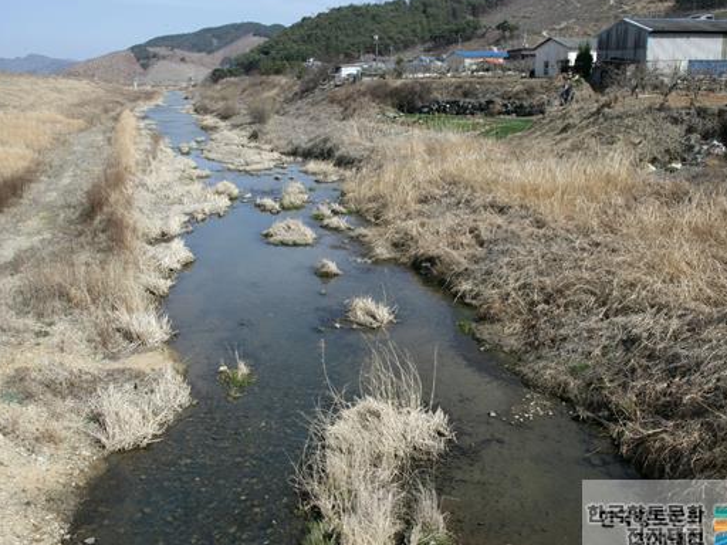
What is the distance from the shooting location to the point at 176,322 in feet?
44.1

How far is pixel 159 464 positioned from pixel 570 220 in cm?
1134

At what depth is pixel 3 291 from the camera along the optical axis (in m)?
13.5

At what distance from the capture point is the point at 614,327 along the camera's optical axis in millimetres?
10643

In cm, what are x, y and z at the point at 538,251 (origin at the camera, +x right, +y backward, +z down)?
(389, -1412, -46)

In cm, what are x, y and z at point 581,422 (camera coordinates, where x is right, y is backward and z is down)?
(321, -935, 221)

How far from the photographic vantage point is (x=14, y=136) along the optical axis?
119 feet

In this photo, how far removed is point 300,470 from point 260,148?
119 ft

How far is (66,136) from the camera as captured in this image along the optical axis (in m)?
41.6

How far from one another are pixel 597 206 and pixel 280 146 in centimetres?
2861

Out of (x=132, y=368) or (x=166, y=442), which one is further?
(x=132, y=368)

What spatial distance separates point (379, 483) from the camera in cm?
761

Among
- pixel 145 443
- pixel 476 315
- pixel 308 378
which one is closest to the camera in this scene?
pixel 145 443

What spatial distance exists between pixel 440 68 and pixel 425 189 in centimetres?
5547

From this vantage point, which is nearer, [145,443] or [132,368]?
[145,443]

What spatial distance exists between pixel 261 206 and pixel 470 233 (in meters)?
10.8

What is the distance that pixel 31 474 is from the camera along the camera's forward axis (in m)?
7.98

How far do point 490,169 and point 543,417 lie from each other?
13.4 meters

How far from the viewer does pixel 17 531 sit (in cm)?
702

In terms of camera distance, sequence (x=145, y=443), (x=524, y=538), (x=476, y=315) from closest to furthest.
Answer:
(x=524, y=538), (x=145, y=443), (x=476, y=315)

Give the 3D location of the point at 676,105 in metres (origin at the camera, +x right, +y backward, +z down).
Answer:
(12.22, -24.85, -6.51)

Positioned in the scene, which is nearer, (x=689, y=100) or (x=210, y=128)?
(x=689, y=100)

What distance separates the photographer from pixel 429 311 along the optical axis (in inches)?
555
